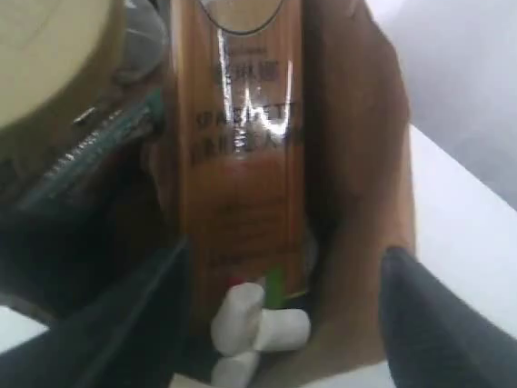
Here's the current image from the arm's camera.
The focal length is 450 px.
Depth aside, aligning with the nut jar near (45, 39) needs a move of 68mm to the left and 58mm up.
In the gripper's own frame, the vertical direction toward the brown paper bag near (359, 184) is down.
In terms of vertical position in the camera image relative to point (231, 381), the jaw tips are further up.
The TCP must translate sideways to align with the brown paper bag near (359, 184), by 40mm to the right.
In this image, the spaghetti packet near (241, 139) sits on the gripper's left.
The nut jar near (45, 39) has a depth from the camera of 127mm.
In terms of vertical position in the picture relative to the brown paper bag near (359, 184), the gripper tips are further down.
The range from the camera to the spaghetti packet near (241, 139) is 228mm.
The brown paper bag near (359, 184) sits 243mm from the camera.
